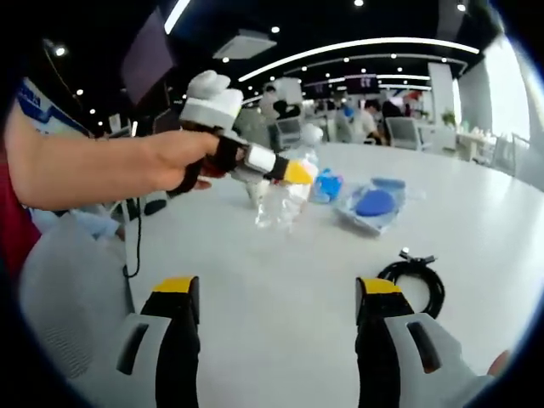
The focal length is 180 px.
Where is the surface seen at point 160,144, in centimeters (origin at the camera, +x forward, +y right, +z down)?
(14.4, -11.3, -5.4)

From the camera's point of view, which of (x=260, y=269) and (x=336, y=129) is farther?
(x=336, y=129)

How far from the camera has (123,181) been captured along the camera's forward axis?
135 millimetres

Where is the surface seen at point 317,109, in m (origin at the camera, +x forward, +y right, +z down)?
(3.339, 0.862, -1.887)

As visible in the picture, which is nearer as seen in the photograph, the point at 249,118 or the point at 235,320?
the point at 235,320

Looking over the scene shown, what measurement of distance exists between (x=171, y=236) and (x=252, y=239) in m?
0.218

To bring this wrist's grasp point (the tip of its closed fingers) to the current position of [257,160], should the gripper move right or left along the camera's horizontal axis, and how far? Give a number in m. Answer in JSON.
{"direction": "left", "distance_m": 0.031}

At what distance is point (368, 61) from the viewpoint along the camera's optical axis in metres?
3.643

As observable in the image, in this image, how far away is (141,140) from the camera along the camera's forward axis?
0.138m

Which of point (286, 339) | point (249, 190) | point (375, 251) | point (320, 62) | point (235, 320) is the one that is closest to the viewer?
point (286, 339)

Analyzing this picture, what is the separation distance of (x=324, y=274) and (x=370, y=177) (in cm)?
40.0

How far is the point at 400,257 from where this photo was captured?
220 mm

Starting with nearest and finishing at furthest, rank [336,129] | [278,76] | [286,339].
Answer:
[286,339]
[336,129]
[278,76]

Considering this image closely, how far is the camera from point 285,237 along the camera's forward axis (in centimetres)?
32.7

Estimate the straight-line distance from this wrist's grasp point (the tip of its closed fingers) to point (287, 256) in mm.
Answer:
158

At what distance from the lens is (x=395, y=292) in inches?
2.96

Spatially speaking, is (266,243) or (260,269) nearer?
(260,269)

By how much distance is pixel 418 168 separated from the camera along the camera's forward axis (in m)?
0.512

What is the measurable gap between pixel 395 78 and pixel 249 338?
6.476 metres

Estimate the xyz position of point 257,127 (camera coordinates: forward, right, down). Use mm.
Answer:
(5158, -541, -2194)

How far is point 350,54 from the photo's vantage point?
3454mm

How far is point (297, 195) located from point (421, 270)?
21.2cm

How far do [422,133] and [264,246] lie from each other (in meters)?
2.463

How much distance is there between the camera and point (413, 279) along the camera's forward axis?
17.8 cm

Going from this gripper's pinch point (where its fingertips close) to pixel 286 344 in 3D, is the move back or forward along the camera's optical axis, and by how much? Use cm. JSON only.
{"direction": "forward", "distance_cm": 2.1}

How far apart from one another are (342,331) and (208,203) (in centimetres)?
48.9

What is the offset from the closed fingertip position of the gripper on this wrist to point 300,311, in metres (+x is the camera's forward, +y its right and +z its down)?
(0.059, 0.018, 0.079)
